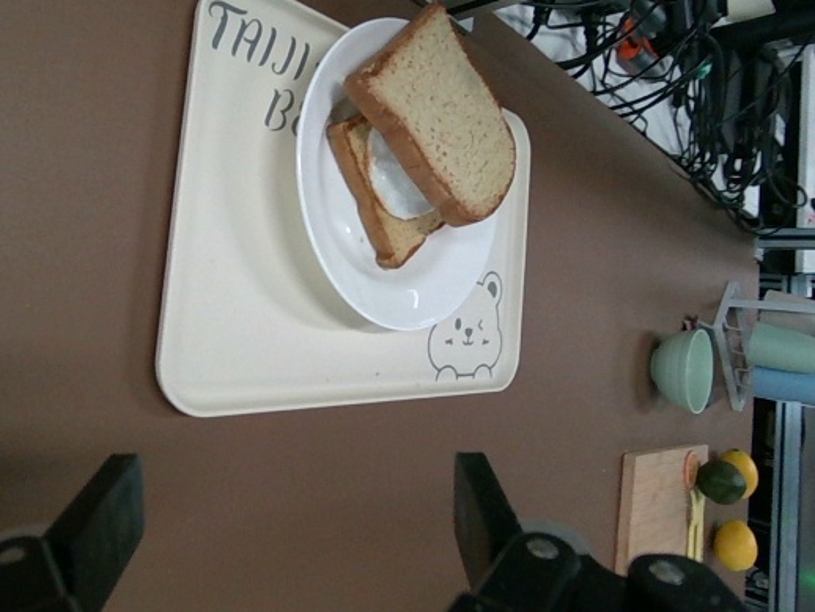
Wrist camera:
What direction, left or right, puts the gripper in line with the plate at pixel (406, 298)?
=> right
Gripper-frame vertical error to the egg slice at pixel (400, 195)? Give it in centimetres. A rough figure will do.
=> up: 7 cm
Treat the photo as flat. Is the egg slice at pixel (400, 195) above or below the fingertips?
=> above
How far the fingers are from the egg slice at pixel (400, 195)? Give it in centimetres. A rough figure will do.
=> 30 cm
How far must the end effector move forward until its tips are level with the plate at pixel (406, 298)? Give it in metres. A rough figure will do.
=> 0.30 m
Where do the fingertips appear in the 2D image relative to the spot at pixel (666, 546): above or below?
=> above
